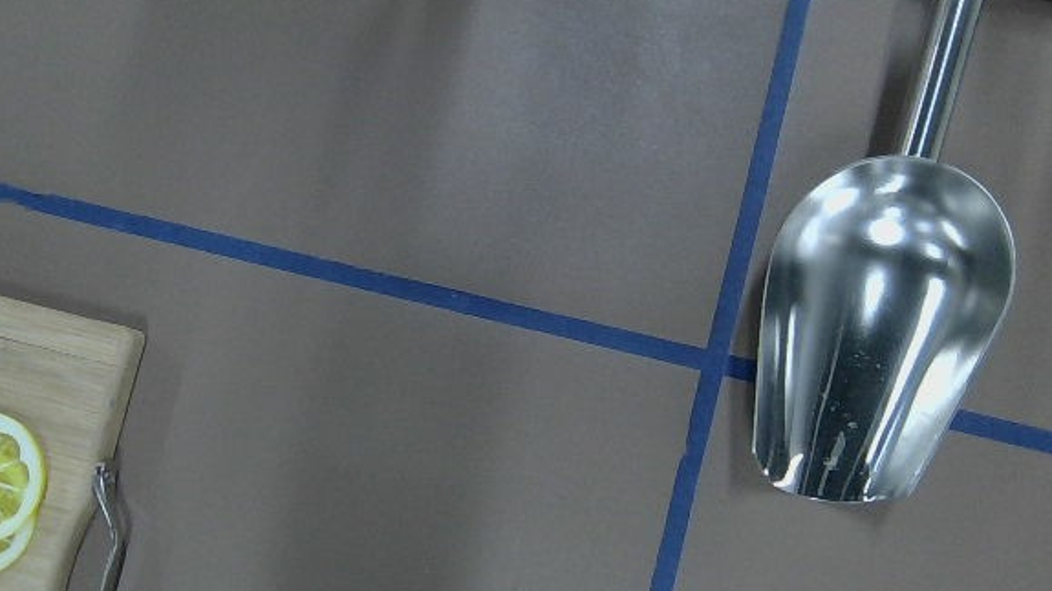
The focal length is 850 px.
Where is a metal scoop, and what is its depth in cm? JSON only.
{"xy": [869, 343], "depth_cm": 34.3}
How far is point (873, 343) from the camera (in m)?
0.343
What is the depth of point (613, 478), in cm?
38.2
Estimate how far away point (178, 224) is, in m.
0.402
